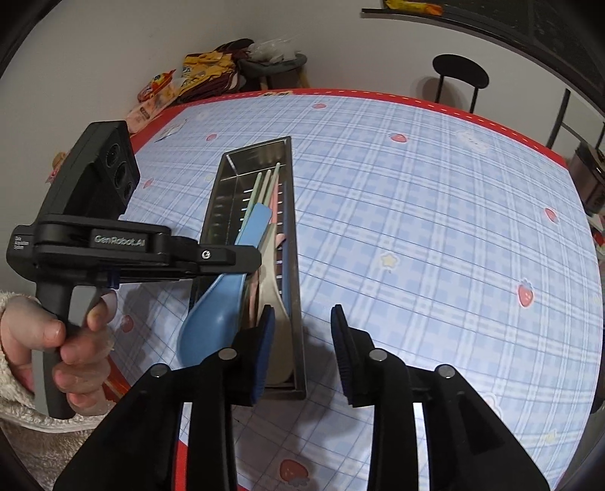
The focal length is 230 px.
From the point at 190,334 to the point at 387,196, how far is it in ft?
0.77

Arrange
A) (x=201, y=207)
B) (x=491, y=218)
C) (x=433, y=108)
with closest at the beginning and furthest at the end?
(x=491, y=218) → (x=201, y=207) → (x=433, y=108)

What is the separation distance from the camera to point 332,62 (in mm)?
890

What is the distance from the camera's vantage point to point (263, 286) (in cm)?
18.7

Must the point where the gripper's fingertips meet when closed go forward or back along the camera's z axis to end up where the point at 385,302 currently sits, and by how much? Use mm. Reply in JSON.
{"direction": "forward", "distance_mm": 59}

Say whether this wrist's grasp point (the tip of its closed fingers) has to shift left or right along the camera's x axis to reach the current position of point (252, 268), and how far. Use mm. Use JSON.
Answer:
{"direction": "left", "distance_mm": 34}

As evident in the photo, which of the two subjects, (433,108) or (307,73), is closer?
(433,108)

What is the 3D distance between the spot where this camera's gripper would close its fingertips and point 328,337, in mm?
68

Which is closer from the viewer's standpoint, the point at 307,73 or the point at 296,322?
the point at 296,322

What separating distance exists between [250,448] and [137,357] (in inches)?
6.57

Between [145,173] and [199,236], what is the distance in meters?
0.31

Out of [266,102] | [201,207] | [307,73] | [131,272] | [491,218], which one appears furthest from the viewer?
[307,73]

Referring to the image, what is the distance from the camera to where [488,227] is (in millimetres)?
197

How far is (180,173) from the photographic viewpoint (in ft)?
1.20

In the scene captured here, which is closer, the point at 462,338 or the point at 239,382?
the point at 239,382

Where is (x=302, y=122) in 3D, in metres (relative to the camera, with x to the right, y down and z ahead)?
(0.003, -0.227, 0.365)

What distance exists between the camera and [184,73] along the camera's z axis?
0.74 metres

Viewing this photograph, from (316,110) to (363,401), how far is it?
450 mm

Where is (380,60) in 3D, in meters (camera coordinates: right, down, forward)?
(0.379, -0.913, 0.785)

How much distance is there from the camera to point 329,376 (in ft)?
0.55

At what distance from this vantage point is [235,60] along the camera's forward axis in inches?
30.50

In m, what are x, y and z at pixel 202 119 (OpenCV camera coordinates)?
(-0.250, -0.334, 0.485)

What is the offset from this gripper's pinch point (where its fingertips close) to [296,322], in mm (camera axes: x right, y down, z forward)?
(-4, 12, 26)

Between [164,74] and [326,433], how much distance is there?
3.724ft

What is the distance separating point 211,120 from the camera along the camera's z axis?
0.47 m

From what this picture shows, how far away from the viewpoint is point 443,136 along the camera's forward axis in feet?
0.94

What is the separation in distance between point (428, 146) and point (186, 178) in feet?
1.28
